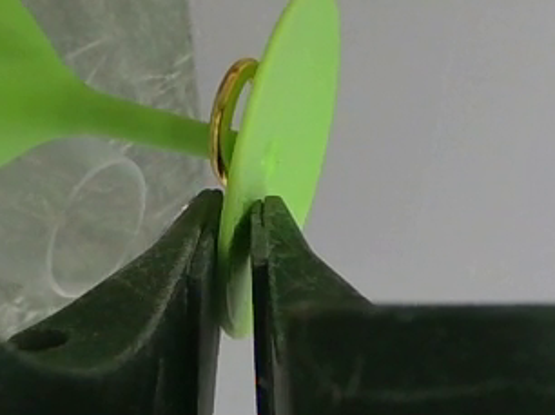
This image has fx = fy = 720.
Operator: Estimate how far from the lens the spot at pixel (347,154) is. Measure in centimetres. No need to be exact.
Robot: 61 centimetres
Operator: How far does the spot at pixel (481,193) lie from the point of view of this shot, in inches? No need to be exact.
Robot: 22 inches
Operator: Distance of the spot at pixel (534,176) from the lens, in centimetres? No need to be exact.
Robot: 53 centimetres
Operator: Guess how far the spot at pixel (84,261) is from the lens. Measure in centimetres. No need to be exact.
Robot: 29 centimetres
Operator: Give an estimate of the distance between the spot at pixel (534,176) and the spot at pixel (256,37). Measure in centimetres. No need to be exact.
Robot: 25 centimetres
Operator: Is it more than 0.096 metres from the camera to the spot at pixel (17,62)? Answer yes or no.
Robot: Yes
